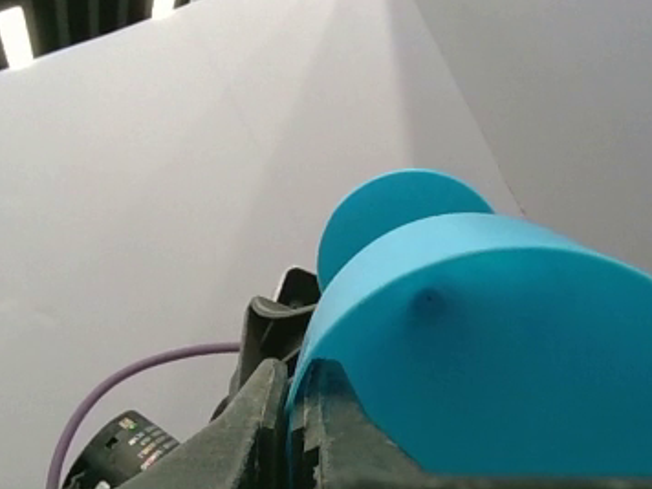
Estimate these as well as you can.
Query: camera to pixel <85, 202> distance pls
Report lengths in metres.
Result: ~0.852 m
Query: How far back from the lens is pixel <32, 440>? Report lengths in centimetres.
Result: ~79.6 cm
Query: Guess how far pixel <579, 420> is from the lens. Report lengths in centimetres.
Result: ~15.8 cm
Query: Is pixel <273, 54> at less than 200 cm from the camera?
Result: Yes
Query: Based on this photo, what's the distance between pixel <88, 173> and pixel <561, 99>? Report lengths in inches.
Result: ~22.4 in
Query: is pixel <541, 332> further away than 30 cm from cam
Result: No
